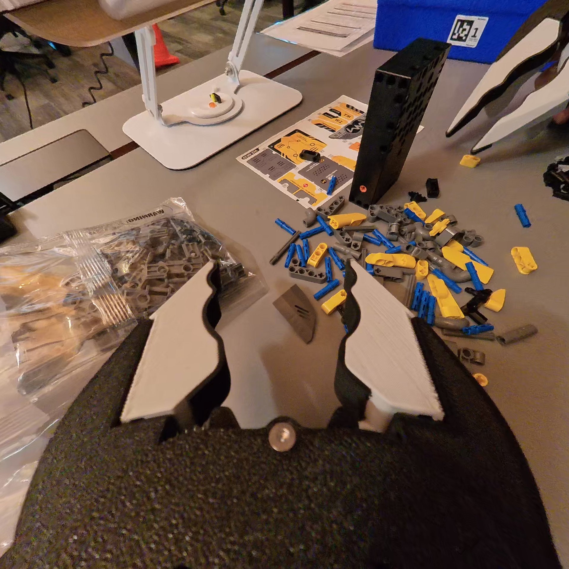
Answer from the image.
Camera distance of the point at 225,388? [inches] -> 2.9 in
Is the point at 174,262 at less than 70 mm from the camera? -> no
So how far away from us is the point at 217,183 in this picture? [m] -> 0.270 m
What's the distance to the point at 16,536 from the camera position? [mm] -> 108 mm
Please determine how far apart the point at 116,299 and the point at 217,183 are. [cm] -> 17.6 cm
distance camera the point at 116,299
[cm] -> 14.7 cm
